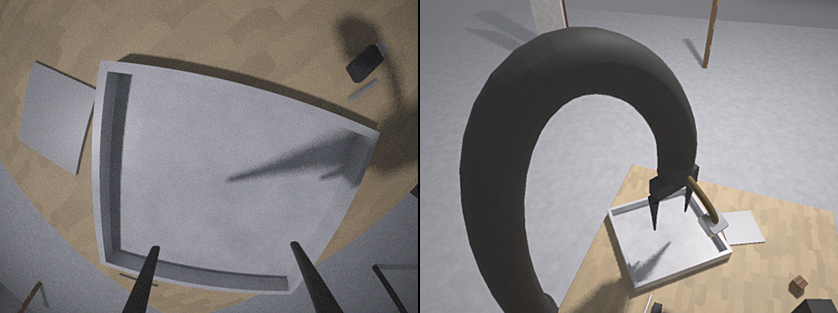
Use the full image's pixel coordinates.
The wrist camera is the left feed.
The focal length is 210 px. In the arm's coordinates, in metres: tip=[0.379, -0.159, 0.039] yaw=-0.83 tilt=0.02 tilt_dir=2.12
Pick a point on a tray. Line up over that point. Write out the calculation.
Tray: at (217, 178)
Going straight down, the gripper lands at: (222, 193)
Gap right in the image ≈ -0.005 m
Gap up in the image ≈ 0.015 m
Image right, in the arm's axes = (cos(yaw), sin(yaw)) = (cos(-0.83), sin(-0.83)) = (0.675, -0.738)
Image up, in the arm's axes = (-sin(yaw), cos(yaw)) = (0.738, 0.675)
Move = gap right · image right + gap up · image up = -0.005 · (0.675, -0.738) + 0.015 · (0.738, 0.675) = (0.008, 0.014) m
New position = tip + move = (0.379, -0.159) + (0.008, 0.014) = (0.387, -0.145) m
Distance to move = √(0.008² + 0.014²) = 0.016 m
Lined up already (within 0.02 m)? 0.016 < 0.02, so yes
